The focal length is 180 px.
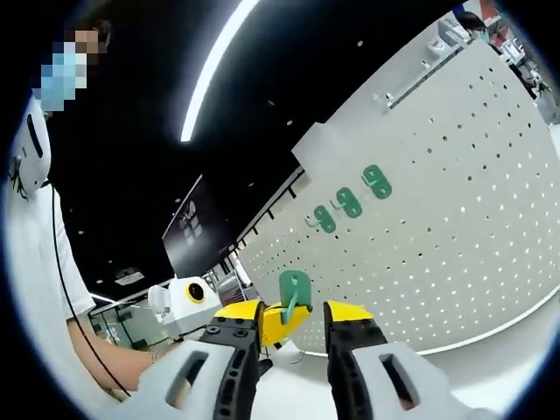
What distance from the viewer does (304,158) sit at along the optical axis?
3.086 m

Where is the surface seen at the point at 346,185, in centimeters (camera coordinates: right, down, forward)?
(7.7, -4.1, 24.3)

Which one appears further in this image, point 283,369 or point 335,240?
point 283,369

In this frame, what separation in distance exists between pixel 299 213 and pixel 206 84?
1623 mm

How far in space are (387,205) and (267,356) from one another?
661mm

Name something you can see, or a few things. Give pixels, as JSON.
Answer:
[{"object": "hook assembly", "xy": [295, 290]}, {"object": "mounting plate", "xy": [455, 219]}]

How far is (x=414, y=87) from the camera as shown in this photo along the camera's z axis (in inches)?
53.11

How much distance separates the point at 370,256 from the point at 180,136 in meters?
2.033

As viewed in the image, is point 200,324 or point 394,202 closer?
point 200,324

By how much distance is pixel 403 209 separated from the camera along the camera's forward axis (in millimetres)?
197

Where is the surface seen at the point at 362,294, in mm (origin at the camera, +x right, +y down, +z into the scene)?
(119, 131, 269)

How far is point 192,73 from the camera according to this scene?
1.285 meters

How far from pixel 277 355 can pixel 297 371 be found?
169mm

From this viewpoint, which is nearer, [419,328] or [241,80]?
[419,328]

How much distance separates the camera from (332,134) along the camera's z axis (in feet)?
8.904

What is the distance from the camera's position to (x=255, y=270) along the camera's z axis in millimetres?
484

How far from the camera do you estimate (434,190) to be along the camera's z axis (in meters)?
0.164

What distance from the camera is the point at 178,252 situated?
2.862 ft
